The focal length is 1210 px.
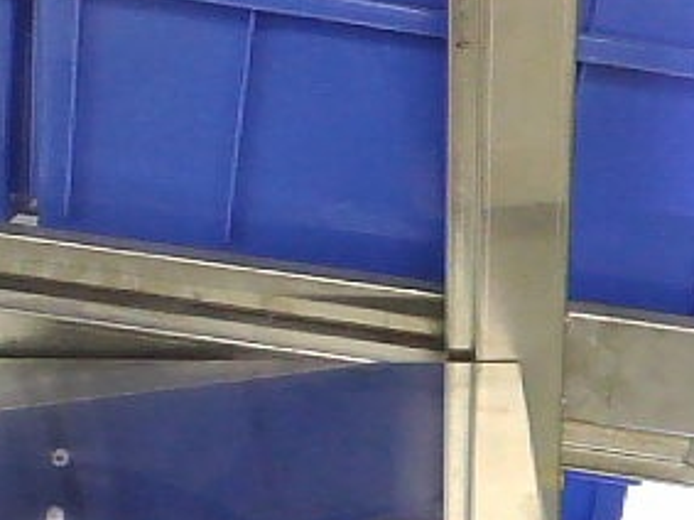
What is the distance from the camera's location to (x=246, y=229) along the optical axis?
0.732 m

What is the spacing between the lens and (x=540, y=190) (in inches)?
24.11

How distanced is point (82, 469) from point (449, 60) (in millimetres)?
263

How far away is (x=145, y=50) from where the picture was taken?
0.702 m

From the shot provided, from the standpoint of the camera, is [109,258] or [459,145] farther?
[109,258]

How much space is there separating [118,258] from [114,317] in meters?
0.038

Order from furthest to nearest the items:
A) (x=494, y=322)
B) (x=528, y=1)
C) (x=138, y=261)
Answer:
(x=138, y=261), (x=494, y=322), (x=528, y=1)

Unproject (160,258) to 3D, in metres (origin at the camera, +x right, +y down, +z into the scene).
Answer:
(-0.106, 0.000, 0.690)

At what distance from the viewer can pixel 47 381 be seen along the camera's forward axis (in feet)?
2.052

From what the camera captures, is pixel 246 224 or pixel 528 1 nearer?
pixel 528 1

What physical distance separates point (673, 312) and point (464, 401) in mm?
199

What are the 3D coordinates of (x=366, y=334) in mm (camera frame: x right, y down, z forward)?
(11, 43, 691)

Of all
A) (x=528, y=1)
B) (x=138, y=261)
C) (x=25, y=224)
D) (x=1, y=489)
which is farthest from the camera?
(x=25, y=224)

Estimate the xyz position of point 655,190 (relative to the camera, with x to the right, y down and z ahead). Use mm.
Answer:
(179, -40, 706)

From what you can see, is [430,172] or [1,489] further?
[430,172]

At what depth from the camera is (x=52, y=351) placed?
26.30 inches

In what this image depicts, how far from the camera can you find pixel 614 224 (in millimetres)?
715

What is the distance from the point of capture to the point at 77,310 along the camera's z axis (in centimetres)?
67.2

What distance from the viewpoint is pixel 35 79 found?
717 mm

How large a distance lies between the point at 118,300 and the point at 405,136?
7.53 inches

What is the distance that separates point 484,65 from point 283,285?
177 millimetres

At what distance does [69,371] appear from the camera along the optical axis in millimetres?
637

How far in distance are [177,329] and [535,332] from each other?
7.67 inches
